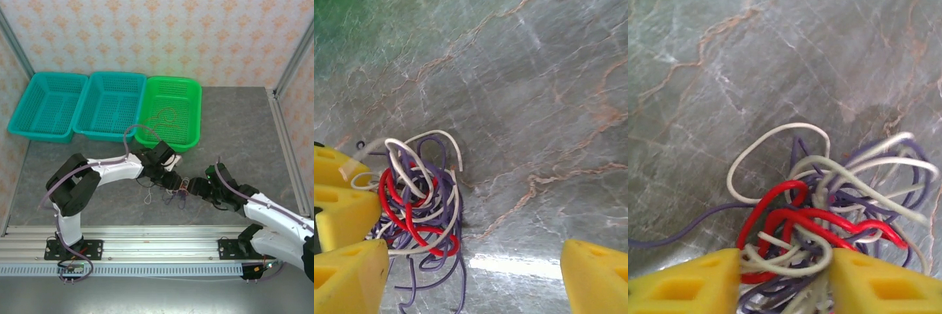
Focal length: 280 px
Which object lies further away from the lens, the surface at <644, 76> or the surface at <686, 305>? Answer: The surface at <644, 76>
Compute the depth of the surface at <652, 114> in camera coordinates. Answer in m. Answer: About 0.092 metres
Give me the range from the camera to the surface at <852, 71>. Answer in m. Answer: About 0.129 metres
